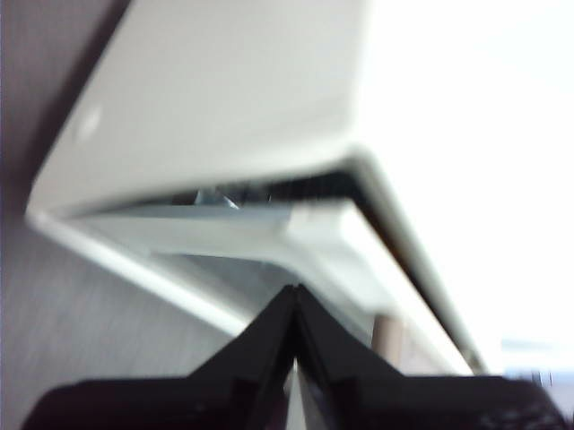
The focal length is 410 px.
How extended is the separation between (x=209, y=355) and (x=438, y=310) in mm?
200

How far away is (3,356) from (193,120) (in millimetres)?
165

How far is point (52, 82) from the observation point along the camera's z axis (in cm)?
25.2

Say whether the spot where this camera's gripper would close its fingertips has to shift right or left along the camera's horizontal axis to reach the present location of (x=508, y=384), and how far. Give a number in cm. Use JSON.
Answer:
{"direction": "right", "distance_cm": 2.8}

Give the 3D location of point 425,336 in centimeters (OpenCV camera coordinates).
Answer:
(6.7, 6.2, 20.9)

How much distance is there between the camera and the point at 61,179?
0.187 m

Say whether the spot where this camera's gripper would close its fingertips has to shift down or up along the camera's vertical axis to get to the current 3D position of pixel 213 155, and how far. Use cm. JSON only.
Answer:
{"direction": "up", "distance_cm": 5.0}

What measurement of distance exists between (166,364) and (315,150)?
0.244 metres

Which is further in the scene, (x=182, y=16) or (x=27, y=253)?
(x=27, y=253)

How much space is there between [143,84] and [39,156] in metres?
0.098

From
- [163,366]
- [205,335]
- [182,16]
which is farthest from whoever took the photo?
[205,335]

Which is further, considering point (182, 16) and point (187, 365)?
point (187, 365)

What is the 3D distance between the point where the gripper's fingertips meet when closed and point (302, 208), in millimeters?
39

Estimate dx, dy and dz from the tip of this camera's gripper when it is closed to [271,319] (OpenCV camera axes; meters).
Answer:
(-0.007, -0.003, -0.019)

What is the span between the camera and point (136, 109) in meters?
0.179

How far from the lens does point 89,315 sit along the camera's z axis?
0.254m

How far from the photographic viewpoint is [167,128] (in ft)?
0.521

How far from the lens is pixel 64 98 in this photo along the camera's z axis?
0.844 ft

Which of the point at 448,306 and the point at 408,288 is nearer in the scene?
the point at 408,288

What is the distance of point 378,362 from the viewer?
83 mm

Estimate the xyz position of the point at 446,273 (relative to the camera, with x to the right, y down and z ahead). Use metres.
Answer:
(0.074, 0.028, 0.199)

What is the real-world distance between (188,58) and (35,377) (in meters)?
0.188

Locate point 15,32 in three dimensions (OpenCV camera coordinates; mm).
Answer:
(-162, -107, 236)

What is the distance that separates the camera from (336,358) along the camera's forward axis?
0.276 feet

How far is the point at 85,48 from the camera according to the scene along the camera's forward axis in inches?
10.86

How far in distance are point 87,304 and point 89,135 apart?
116 mm

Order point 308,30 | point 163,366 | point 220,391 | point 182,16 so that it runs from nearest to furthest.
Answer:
point 220,391
point 308,30
point 182,16
point 163,366
